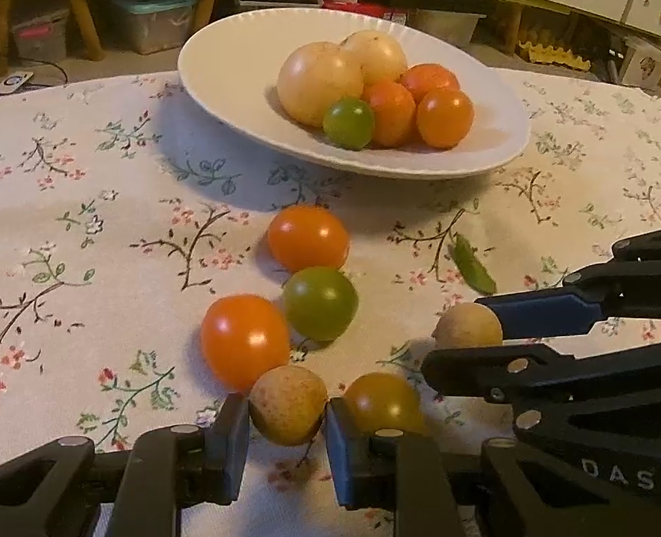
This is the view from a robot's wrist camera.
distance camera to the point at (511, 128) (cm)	28.4
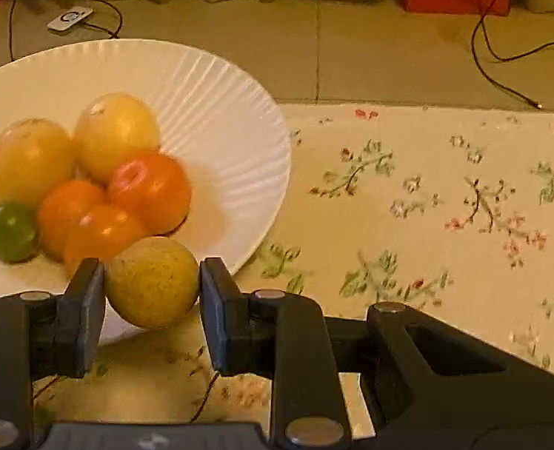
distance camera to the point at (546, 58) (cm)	90.7
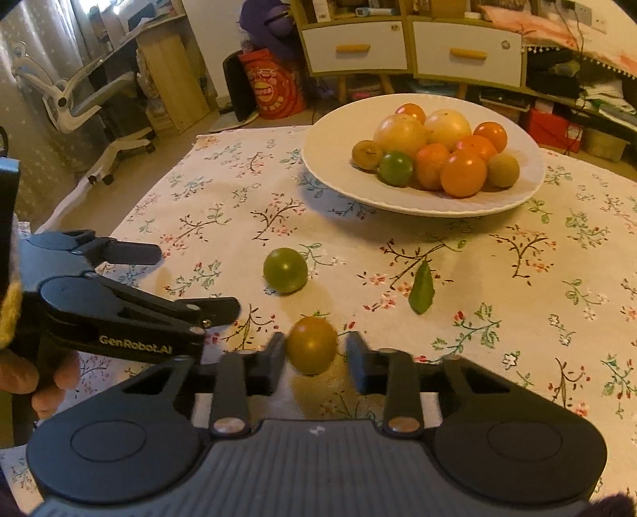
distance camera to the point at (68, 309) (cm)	8.9
